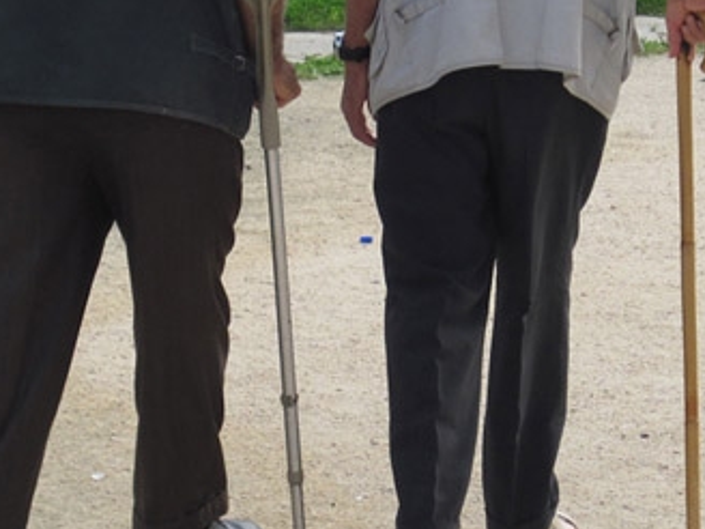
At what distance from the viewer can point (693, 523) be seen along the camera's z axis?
4.59 m

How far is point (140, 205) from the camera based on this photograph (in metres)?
4.33

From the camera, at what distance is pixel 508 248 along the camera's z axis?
4567 mm

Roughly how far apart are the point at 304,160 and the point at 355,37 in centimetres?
331

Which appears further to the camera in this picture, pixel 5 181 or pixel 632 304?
pixel 632 304

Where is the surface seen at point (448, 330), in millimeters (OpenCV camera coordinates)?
(169, 116, 4523)

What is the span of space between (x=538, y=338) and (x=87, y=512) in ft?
3.22

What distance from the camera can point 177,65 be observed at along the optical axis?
4240 mm

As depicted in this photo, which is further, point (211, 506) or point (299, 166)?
point (299, 166)

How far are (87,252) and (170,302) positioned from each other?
0.62ft

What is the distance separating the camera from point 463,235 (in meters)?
4.50

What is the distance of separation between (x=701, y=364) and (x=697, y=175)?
1871 mm

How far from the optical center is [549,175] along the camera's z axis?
4.50m

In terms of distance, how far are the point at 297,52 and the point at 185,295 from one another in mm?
4938

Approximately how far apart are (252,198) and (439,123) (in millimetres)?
2928

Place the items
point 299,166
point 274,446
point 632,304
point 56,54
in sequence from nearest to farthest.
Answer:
point 56,54 < point 274,446 < point 632,304 < point 299,166

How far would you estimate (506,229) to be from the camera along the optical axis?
15.0 ft

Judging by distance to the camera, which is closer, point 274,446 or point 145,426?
point 145,426

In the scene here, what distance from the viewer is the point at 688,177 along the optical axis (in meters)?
4.67

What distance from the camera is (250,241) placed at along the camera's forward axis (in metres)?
6.88

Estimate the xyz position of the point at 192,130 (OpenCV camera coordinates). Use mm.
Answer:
(-268, -226, 4296)

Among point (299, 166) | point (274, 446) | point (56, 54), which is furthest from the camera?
point (299, 166)

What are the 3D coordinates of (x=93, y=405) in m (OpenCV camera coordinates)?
(-0.56, 0.30, 5.57)
